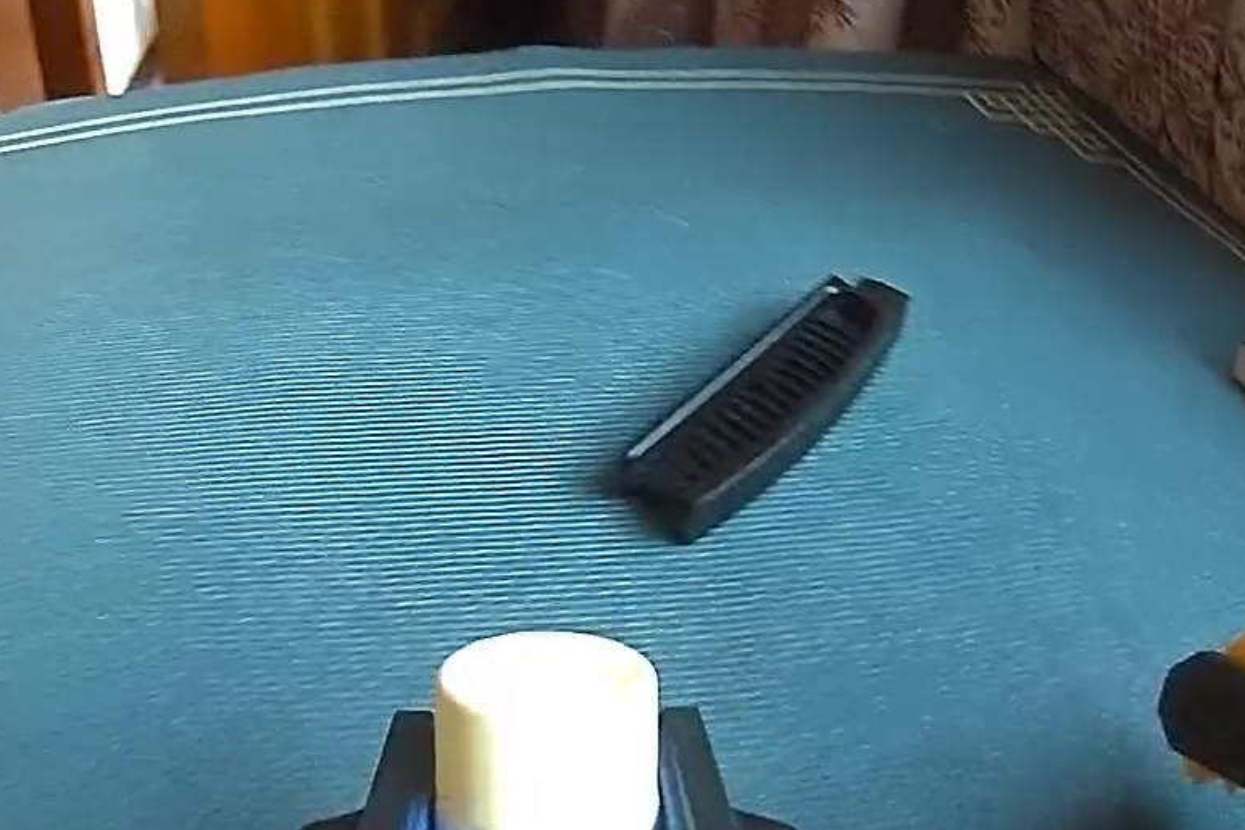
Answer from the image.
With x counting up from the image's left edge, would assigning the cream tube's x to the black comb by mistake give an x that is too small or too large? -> too small
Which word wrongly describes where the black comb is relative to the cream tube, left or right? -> left
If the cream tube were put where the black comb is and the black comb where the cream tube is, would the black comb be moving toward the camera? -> yes
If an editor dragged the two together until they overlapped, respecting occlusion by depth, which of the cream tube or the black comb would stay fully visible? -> the cream tube
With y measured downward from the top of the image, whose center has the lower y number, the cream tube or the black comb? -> the black comb
